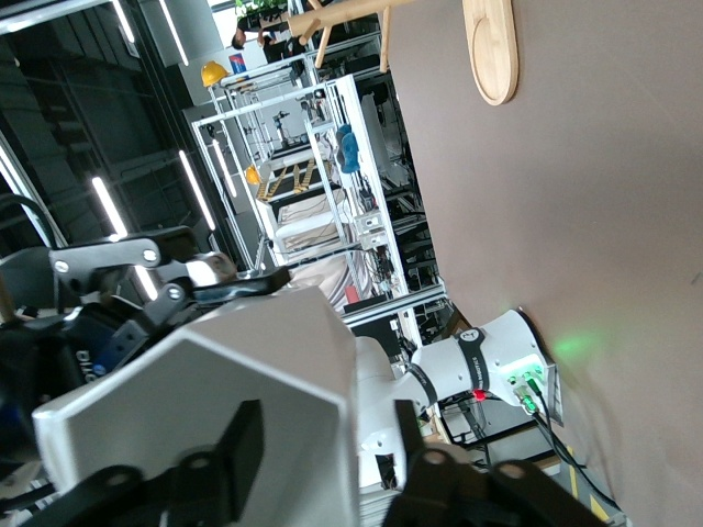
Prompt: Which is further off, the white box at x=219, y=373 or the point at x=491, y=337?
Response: The point at x=491, y=337

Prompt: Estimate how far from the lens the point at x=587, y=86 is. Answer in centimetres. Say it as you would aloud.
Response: Forty-nine centimetres

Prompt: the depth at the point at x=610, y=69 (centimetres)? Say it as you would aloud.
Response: Forty-five centimetres

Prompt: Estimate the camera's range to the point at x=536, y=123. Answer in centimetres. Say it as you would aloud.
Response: Sixty-three centimetres

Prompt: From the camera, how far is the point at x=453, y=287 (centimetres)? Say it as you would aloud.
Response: One hundred fifty-one centimetres

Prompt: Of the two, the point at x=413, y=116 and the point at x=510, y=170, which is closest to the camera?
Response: The point at x=510, y=170

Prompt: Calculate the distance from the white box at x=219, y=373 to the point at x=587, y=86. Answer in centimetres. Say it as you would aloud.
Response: Fifty-two centimetres

